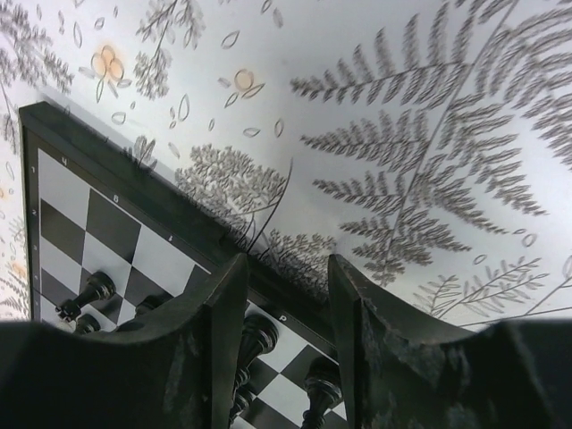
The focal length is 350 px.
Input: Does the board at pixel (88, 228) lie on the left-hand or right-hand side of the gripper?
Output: The board at pixel (88, 228)? left.
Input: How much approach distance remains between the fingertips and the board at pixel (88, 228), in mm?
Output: Estimated 34 mm.
